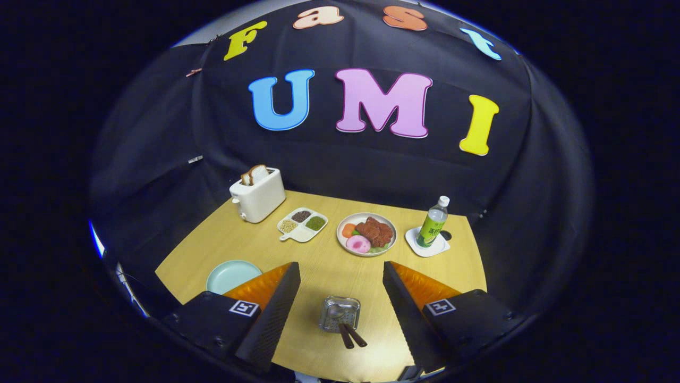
What's the distance from my viewpoint to the pale blue plate at (229, 275)?
Roughly 15.6 inches
distance pixel (452, 240) and pixel (199, 209)
Roughly 53.2 inches
Quick one: depth of pixel (404, 134)?
Roughly 24.1 inches
